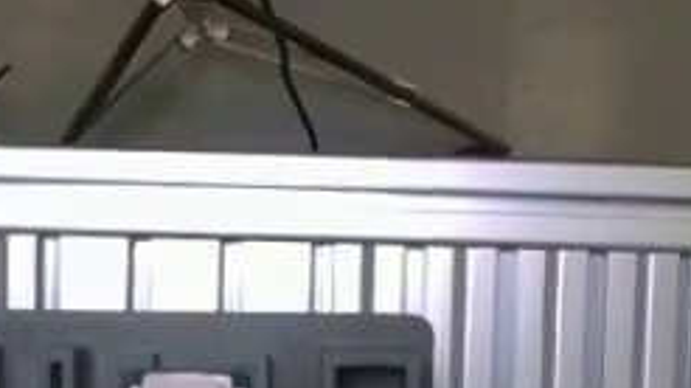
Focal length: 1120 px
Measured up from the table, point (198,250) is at 0.000 m.
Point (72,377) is 0.026 m above the table.
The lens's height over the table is 0.483 m.
